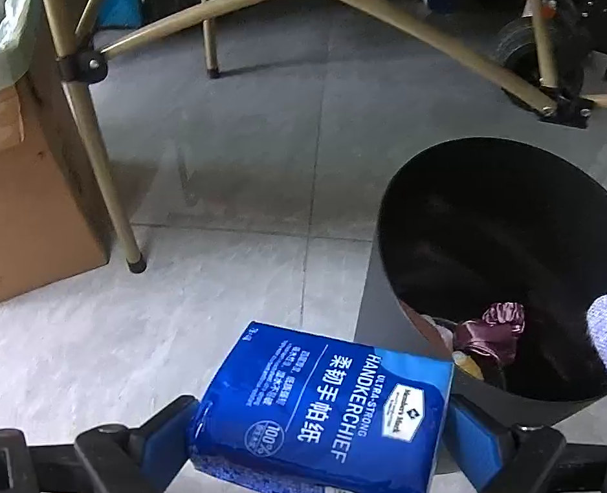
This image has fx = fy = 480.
I want to know how far the round black trash bin seen at 512,213 is from the camera.

40.9 centimetres

Which one is farther, camera-wise: point 565,468 or the blue handkerchief tissue pack seen at 325,407?

The blue handkerchief tissue pack seen at 325,407

Compare the depth of point 162,336 and point 392,77. Which is farther?

Point 392,77

